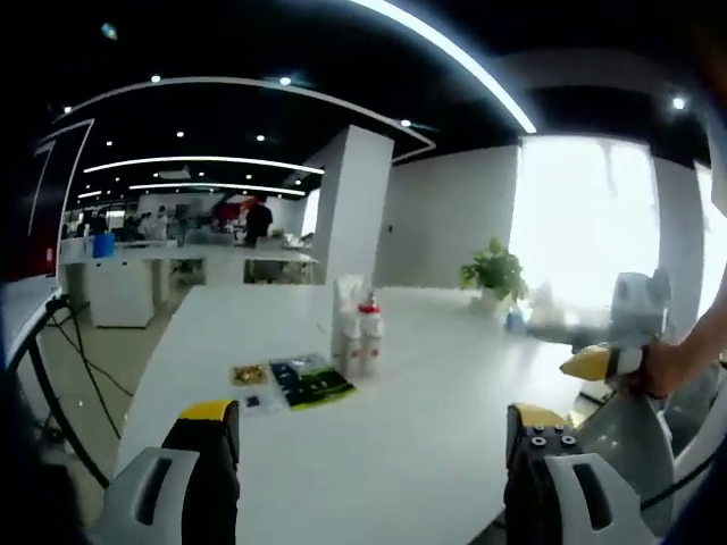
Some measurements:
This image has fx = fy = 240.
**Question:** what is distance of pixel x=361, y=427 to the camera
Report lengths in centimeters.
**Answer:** 31

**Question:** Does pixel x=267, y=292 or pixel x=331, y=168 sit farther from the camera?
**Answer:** pixel x=331, y=168

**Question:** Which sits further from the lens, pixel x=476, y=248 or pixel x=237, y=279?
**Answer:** pixel x=476, y=248

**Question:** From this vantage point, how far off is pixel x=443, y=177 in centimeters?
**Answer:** 291

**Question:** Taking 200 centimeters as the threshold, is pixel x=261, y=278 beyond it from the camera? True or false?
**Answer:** true

